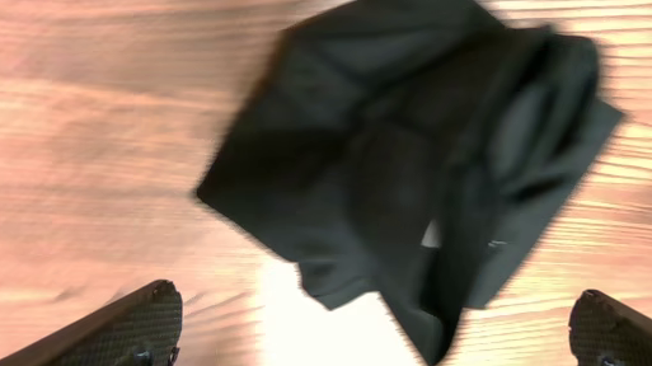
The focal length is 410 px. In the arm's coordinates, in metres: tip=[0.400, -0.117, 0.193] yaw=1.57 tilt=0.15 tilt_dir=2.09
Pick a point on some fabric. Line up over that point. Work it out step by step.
Fabric: at (339, 178)
Where the gripper would land: (339, 101)
Error right in the image ≈ -0.002 m
Error up in the image ≈ -0.049 m
Image right, in the arm's axes = (cos(yaw), sin(yaw)) = (cos(1.57), sin(1.57)) = (0.001, 1.000)
Image up, in the arm's axes = (-sin(yaw), cos(yaw)) = (-1.000, 0.001)
Move = error right * image right + error up * image up = -0.002 * (0.001, 1.000) + (-0.049) * (-1.000, 0.001) = (0.049, -0.002) m
Goal = tip + move = (0.400, -0.117) + (0.049, -0.002) = (0.449, -0.119) m
Length of the move = sqrt(0.049^2 + (-0.002)^2) = 0.049 m
Lined up before moving (within 0.02 m)? 0.049 >= 0.02, so no
